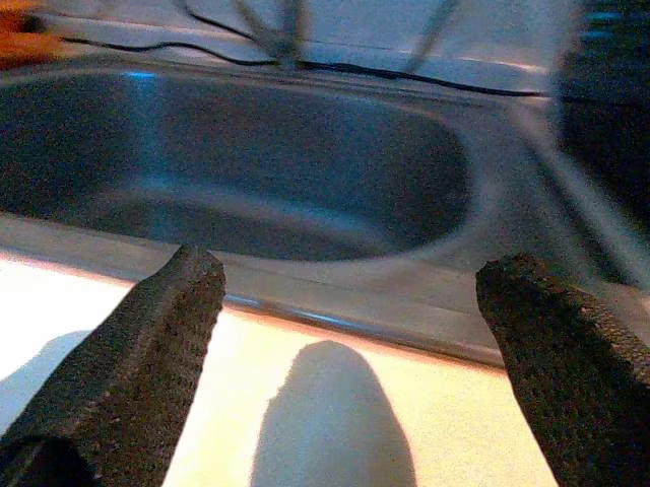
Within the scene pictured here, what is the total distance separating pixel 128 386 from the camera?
59 mm

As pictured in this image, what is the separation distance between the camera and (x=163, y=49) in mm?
570

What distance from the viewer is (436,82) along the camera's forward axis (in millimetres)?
500

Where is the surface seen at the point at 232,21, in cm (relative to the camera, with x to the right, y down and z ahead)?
(-11.1, -27.2, 51.7)

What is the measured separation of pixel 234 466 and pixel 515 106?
1.493 feet

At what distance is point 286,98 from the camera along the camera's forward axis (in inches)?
18.43

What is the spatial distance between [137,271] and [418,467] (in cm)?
11.5

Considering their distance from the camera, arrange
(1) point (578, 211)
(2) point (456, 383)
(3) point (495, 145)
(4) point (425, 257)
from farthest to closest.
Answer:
1. (3) point (495, 145)
2. (1) point (578, 211)
3. (4) point (425, 257)
4. (2) point (456, 383)

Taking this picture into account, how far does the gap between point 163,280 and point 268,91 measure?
42.9 centimetres

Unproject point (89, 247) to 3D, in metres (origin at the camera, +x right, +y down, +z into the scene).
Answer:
(-0.092, 0.004, 0.164)

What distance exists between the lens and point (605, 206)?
0.761 ft

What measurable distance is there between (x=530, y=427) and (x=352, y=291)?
79mm

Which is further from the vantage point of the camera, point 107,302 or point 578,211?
point 578,211

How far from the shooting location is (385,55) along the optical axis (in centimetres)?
51.0

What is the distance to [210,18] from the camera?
1.716 feet

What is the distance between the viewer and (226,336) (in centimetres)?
13.1

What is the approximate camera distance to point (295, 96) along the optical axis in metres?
0.46

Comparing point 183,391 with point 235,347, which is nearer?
point 183,391

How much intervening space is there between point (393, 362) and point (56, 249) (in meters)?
0.14

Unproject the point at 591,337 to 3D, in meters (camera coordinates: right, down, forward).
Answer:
(0.044, 0.017, 0.066)

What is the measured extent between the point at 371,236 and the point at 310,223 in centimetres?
8.0

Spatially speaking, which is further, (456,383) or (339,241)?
(339,241)

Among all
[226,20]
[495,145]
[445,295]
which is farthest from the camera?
[226,20]
